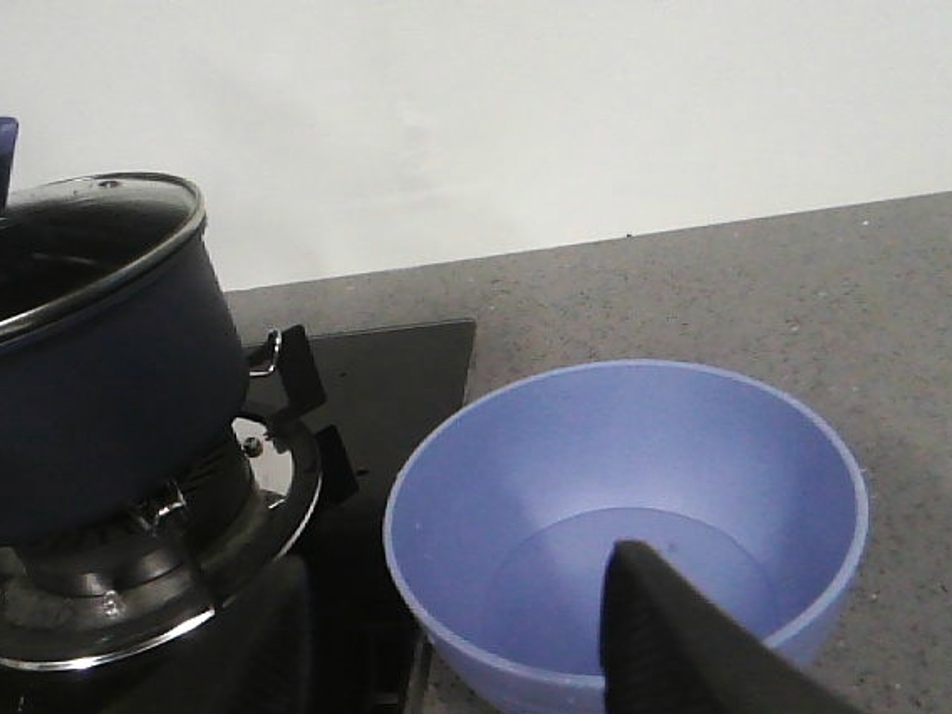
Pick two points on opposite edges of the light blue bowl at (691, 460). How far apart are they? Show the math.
True span ≈ 14.0 cm
Edge pixels: (420, 622), (845, 447)
Span in the image = √((845 - 420)² + (622 - 447)²) = 460 px
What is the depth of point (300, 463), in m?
0.412
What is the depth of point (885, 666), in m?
0.273
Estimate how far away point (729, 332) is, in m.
0.460
